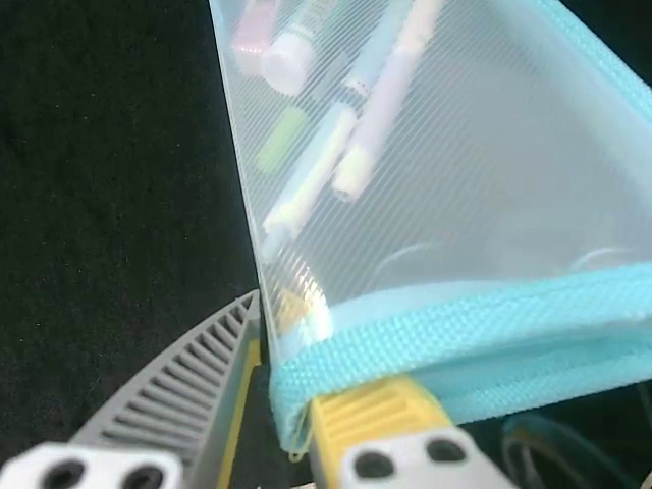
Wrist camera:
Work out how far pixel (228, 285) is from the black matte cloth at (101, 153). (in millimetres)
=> 93 millimetres
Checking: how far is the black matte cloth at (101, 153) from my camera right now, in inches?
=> 9.3 inches
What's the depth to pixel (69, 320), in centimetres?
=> 24.7 centimetres
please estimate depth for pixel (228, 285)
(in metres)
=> 0.243 metres
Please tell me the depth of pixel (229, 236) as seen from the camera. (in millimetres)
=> 240 millimetres
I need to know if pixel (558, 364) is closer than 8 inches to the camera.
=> yes
